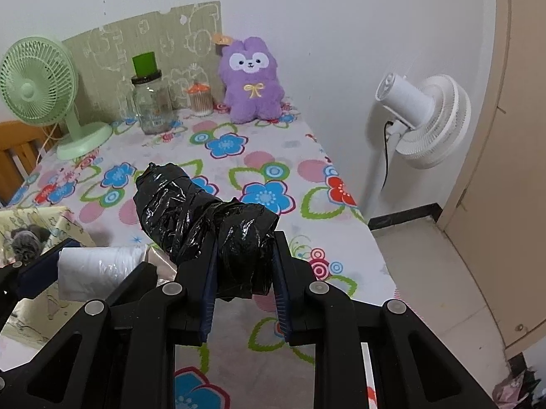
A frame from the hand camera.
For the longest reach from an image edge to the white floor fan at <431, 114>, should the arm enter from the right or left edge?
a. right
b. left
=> b
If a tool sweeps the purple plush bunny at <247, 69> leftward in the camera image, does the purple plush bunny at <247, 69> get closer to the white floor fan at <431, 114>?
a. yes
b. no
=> b
